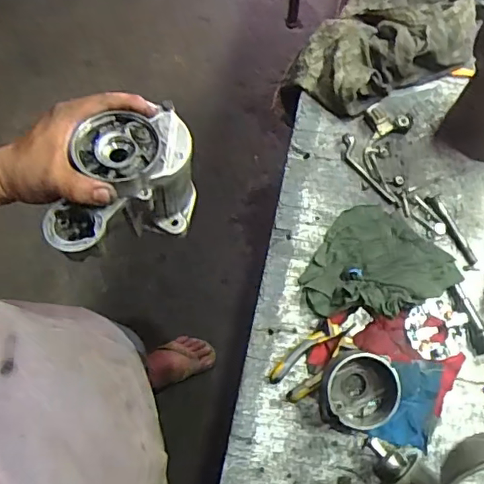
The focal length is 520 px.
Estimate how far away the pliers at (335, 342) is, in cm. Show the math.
Edge pixels: (286, 397), (370, 316)
Physical size parallel to the image plane: about 14.3 cm
Size in pixels = sqrt((370 - 286)^2 + (397 - 316)^2) = 117 px
Distance = focal length * physical size / size in pixels = 520 * 14.3 / 117 = 63.6 cm
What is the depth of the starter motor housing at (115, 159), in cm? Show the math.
Edge pixels: (170, 102), (52, 247)
Physical size parallel to the image plane: about 18.7 cm
Size in pixels = sqrt((170 - 52)^2 + (247 - 102)^2) = 187 px
Distance = focal length * physical size / size in pixels = 520 * 18.7 / 187 = 52.0 cm
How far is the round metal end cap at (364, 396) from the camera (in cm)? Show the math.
Edge pixels: (319, 391), (401, 391)
Physical size parallel to the image plane: about 9.5 cm
Size in pixels = 401 - 319 = 82 px
Distance = focal length * physical size / size in pixels = 520 * 9.5 / 82 = 60.2 cm
